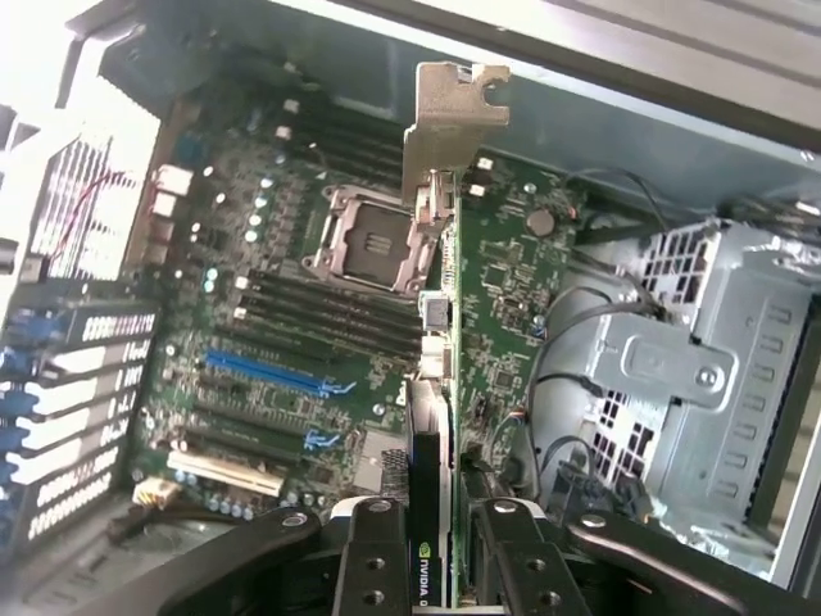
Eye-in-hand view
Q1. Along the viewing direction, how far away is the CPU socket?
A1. 382 millimeters

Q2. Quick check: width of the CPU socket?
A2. 84 millimeters

